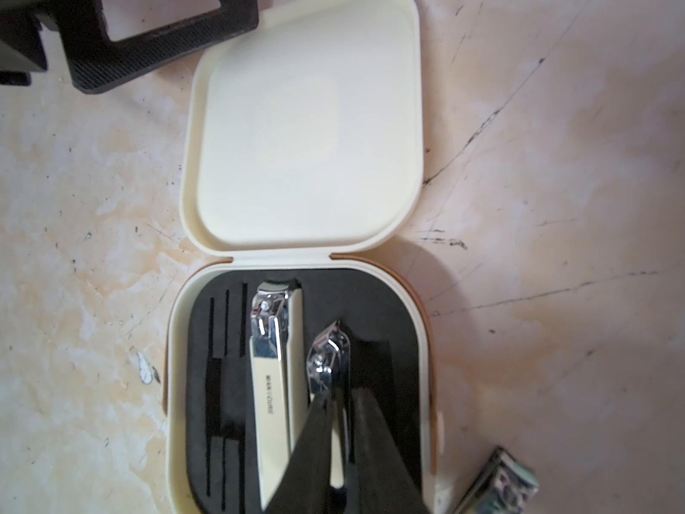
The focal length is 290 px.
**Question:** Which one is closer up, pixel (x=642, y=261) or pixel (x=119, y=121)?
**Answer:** pixel (x=642, y=261)

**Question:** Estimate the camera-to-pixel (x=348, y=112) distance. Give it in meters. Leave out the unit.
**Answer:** 0.117

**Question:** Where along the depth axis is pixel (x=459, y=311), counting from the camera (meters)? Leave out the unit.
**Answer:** 0.105

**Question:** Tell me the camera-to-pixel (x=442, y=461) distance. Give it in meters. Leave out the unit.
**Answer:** 0.105

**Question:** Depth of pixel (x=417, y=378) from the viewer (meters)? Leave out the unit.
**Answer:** 0.101

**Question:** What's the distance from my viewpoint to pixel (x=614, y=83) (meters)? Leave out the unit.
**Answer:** 0.096

